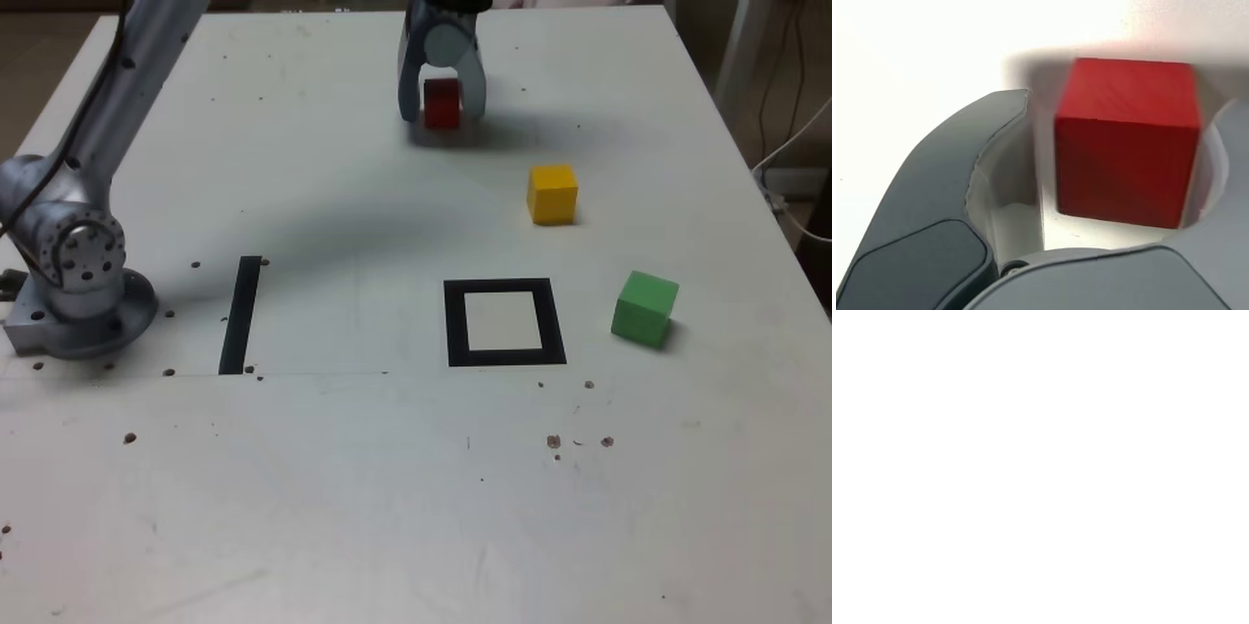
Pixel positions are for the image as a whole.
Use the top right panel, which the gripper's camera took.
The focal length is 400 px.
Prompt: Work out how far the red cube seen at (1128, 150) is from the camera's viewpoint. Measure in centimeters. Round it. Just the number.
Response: 11

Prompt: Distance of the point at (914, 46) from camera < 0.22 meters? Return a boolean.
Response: True

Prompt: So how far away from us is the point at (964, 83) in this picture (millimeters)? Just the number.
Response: 157

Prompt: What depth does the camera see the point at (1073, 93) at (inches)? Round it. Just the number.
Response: 5

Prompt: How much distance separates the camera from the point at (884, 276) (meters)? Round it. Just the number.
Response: 0.07

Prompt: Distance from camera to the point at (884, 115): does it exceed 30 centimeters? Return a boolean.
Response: False

